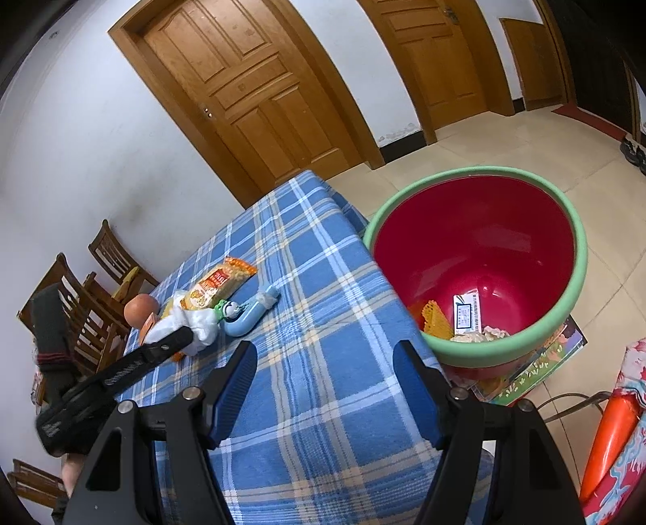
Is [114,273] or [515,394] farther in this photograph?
[114,273]

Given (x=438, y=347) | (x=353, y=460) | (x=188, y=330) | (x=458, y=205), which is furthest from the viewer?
(x=458, y=205)

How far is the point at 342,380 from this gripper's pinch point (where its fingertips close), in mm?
46

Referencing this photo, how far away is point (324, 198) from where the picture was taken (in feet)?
1.082

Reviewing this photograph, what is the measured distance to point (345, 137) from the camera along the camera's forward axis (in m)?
1.540

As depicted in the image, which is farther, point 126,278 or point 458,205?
point 126,278

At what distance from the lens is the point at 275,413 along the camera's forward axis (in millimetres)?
167

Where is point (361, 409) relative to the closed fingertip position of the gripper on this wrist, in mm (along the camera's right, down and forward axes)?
(22, 44, 11)

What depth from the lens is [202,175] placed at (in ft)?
4.449

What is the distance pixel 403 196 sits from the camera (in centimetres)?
29.3

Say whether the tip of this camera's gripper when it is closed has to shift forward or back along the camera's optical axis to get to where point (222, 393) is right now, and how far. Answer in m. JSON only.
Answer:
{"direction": "back", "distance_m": 0.052}

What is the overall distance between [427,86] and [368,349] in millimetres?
1996

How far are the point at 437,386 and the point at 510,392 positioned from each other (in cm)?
36.5

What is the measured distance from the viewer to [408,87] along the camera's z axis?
1141 mm

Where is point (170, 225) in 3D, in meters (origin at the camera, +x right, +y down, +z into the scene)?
(-1.111, -0.406, 1.521)

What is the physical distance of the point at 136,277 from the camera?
1485 millimetres

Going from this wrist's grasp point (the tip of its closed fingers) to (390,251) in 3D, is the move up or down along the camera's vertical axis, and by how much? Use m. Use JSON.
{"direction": "up", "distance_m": 0.074}

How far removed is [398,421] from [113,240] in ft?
6.856

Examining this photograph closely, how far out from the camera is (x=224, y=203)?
152.4cm

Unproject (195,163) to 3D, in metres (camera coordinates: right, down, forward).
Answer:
(-0.811, -0.742, 1.292)

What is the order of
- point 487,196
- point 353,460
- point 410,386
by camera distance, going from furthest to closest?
point 487,196, point 353,460, point 410,386

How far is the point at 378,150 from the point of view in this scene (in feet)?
4.684

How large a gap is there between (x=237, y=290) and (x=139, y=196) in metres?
1.667

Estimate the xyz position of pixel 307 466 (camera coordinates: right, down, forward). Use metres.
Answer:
(-0.011, 0.121, 0.129)

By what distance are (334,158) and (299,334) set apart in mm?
1712

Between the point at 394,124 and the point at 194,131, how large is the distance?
125.3cm

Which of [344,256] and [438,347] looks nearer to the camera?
[438,347]
